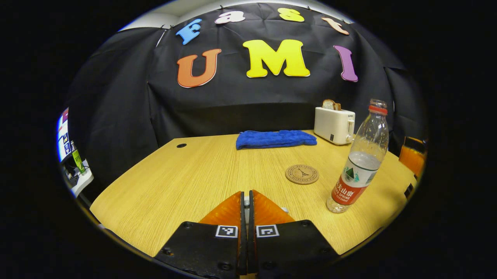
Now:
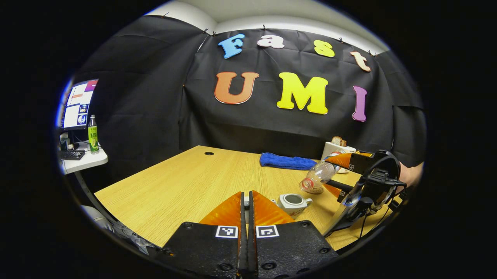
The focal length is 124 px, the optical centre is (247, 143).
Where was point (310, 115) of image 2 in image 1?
[290, 80]
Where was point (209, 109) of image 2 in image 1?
[176, 97]
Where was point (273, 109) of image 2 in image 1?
[244, 81]
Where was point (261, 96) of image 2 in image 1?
[227, 70]
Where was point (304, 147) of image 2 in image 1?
[290, 116]
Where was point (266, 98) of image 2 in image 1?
[233, 70]
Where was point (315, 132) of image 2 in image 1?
[300, 98]
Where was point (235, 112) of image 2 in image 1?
[202, 94]
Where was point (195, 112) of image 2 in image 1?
[165, 105]
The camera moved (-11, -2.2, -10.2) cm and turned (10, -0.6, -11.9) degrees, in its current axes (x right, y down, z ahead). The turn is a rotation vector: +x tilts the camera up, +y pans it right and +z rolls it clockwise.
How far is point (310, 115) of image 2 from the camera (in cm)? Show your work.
Same point in image 1: (290, 80)
Lens distortion: too large to triangulate
Depth ~ 69.4 cm
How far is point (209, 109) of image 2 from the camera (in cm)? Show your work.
Same point in image 1: (176, 97)
Lens distortion: too large to triangulate
Depth ~ 79.2 cm
